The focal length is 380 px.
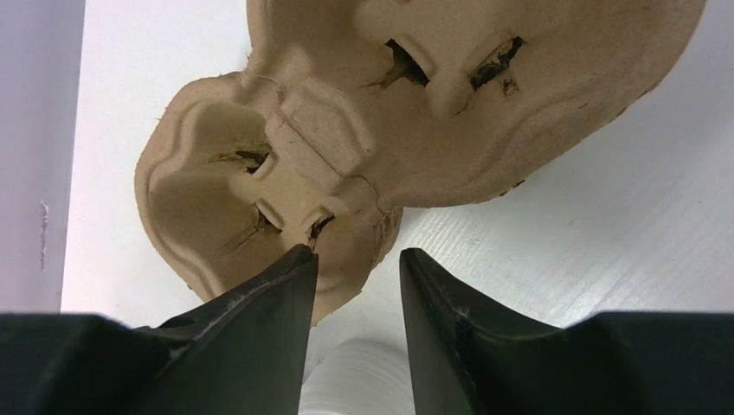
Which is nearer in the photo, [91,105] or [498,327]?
[498,327]

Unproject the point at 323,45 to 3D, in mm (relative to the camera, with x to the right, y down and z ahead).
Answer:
(-13, -53, 123)

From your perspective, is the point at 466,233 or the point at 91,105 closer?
the point at 466,233

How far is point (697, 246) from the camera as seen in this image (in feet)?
0.508

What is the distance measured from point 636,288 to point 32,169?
1.590 feet

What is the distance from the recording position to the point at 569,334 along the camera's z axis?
0.035 m

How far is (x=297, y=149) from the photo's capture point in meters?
0.130

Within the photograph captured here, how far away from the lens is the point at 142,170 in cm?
16.4

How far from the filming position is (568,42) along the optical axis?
10.1 cm

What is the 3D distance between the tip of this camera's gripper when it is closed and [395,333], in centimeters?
10.7

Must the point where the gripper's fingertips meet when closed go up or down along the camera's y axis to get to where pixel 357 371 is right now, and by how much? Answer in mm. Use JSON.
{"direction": "down", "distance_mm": 79}

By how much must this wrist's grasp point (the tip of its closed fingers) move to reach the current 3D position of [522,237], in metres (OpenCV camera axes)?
(0.081, -0.003, 0.036)

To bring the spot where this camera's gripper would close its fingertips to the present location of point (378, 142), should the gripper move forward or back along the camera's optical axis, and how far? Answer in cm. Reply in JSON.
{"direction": "back", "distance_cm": 2.6}

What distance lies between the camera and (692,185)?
0.494ft

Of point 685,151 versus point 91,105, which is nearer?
point 685,151

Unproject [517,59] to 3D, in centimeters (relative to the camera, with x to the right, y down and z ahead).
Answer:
(4.6, -4.4, 11.2)

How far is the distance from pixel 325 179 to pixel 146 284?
299 mm

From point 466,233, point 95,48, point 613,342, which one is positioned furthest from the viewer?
point 95,48

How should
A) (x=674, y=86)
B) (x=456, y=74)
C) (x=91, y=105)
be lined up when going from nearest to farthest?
(x=456, y=74) < (x=674, y=86) < (x=91, y=105)

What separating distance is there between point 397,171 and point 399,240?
0.093m

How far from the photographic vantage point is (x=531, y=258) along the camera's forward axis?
0.186 m

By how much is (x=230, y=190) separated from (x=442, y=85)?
11.3 centimetres

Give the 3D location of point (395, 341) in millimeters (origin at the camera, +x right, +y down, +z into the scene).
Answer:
(20, 85, 236)

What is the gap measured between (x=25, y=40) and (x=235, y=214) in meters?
0.265

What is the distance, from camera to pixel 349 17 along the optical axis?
0.126m

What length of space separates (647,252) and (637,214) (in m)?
0.017

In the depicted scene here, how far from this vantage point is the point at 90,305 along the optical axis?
408mm
